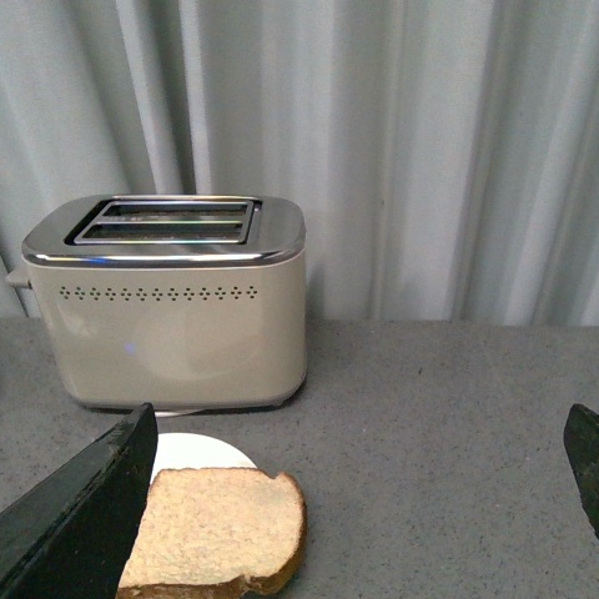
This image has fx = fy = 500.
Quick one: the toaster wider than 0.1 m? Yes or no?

Yes

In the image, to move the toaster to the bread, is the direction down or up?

down

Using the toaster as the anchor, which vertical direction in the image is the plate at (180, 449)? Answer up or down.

down

